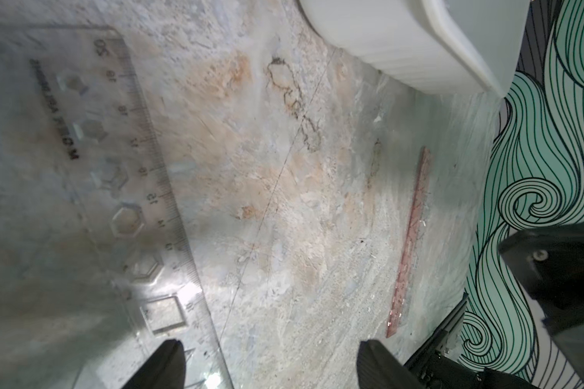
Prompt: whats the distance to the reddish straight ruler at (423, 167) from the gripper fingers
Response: 283 millimeters

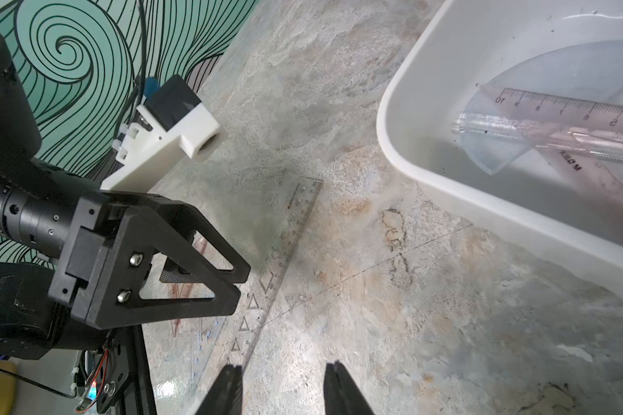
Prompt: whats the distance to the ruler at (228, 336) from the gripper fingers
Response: 172 millimeters

